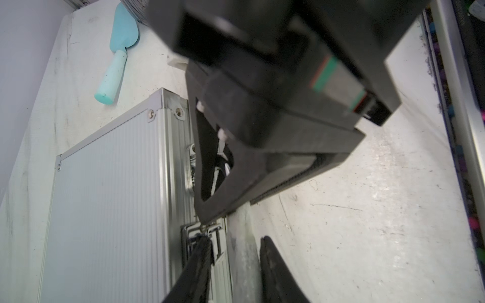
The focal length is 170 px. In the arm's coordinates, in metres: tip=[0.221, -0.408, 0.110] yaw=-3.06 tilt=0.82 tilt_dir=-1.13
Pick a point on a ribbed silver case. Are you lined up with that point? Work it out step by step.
Ribbed silver case: pixel (110, 199)
Going straight down, the gripper lands at: (239, 245)
Error right in the picture: about -0.111 m
Error up in the picture: about 0.024 m
Picture right, in the arm's axes = (cos(yaw), sin(yaw)) = (cos(-3.06), sin(-3.06)) = (-0.997, -0.082)
Picture up, in the arm's axes = (-sin(yaw), cos(yaw)) = (0.082, -0.997)
Move = error right * picture right + error up * picture up = -0.111 * (-0.997, -0.082) + 0.024 * (0.082, -0.997) = (0.113, -0.015) m
Goal = tip + move = (0.221, -0.408) + (0.113, -0.015) = (0.334, -0.423) m
Length of the move = sqrt(0.113^2 + (-0.015)^2) = 0.114 m
Lined up (within 0.02 m)? 0.114 >= 0.02, so no
